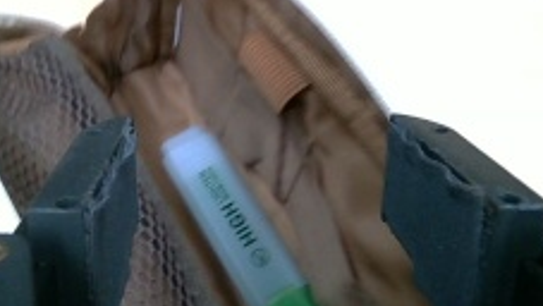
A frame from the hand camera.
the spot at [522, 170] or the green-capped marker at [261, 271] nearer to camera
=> the green-capped marker at [261, 271]
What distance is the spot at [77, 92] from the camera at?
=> 6.9 inches
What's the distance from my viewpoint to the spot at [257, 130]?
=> 7.8 inches
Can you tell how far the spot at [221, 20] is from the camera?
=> 7.1 inches
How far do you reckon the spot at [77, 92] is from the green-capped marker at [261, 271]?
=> 3.8 inches
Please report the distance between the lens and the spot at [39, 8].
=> 10.4 inches
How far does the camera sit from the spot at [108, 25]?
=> 8.3 inches
